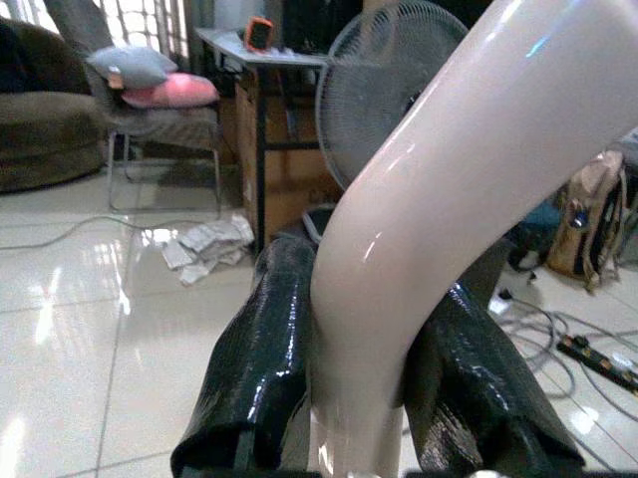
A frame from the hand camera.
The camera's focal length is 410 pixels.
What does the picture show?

A glossy cream curved object is held between dark gripper fingers in a tiled room with a fan, a chair with cushions, a desk and loose cables.

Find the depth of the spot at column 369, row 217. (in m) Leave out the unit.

0.061

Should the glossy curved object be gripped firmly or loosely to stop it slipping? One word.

Firmly

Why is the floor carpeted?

The floor isn't carpeted; it has shiny, pale tiles.

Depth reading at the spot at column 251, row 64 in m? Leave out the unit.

0.909

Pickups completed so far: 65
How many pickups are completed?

65 pickups have been completed so far.

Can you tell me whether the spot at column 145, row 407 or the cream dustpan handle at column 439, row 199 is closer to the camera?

cream dustpan handle at column 439, row 199

